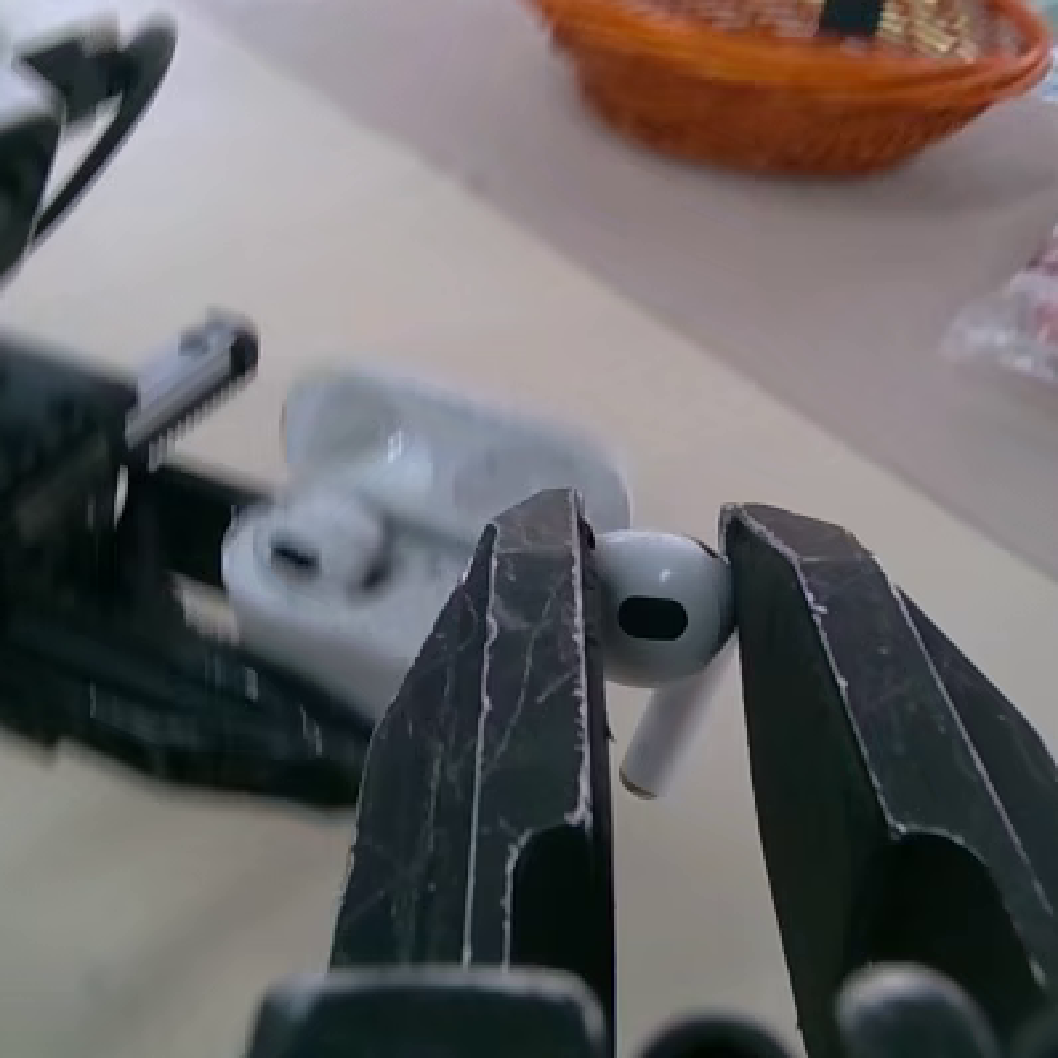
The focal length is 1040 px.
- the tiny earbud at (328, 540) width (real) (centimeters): 1.3
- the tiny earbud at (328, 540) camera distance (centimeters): 14.6
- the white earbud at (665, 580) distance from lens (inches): 3.7
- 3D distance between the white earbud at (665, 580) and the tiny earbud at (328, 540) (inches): 2.7
